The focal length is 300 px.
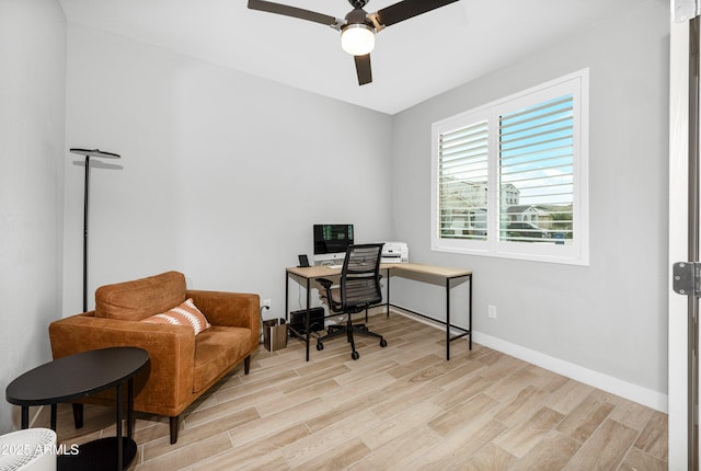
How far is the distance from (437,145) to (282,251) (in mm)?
2219

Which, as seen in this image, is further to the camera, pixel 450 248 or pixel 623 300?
pixel 450 248

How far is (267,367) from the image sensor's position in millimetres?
2641

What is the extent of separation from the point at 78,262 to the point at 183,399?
155cm

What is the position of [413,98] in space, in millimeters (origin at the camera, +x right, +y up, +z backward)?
(764, 1667, -3678)

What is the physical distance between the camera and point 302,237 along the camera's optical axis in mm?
3539

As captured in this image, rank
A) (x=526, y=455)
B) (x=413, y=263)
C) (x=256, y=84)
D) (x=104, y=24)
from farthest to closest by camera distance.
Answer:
1. (x=413, y=263)
2. (x=256, y=84)
3. (x=104, y=24)
4. (x=526, y=455)

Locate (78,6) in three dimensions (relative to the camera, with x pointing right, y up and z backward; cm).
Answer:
(-195, 165, -217)

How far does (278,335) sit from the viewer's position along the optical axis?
9.79 ft

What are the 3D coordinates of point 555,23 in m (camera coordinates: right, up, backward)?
(1.55, 1.60, -2.29)

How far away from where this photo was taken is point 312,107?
358cm

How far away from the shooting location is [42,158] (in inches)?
74.3

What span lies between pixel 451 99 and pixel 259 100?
2126 millimetres

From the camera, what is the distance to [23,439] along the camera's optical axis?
3.48 feet

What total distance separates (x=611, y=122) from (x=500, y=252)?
1323 mm

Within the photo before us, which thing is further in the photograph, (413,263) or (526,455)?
(413,263)

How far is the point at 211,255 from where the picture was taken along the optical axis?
117 inches

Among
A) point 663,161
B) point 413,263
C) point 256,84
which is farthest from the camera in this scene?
point 413,263

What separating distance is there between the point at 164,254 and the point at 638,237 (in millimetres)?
3750

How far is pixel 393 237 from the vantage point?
14.2 ft

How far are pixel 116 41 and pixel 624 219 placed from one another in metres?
4.20

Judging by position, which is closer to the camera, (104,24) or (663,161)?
(663,161)

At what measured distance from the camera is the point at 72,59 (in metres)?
2.35
